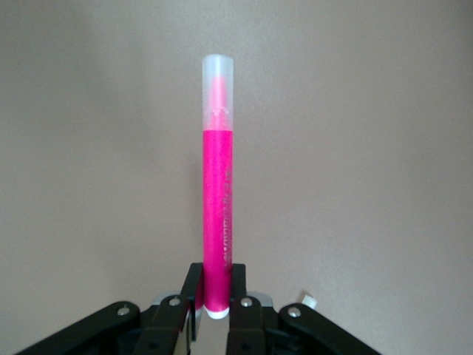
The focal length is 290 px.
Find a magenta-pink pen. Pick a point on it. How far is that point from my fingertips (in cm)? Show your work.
Where the fingertips would meet: pixel (219, 282), depth ≈ 16.4 cm
Magenta-pink pen: pixel (217, 66), depth ≈ 13.6 cm
Forward = object depth - fingertip depth = 13.6 - 16.4 = -2.8 cm
Right of the fingertips ≈ 0.1 cm
Down from the fingertips ≈ -11.3 cm
Straight-line distance = sqrt(forward^2 + right^2 + down^2) = sqrt((-2.8)^2 + 0.1^2 + (-11.3)^2) = 11.6 cm
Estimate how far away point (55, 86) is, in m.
0.303
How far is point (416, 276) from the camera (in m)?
0.349
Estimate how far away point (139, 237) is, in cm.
32.1
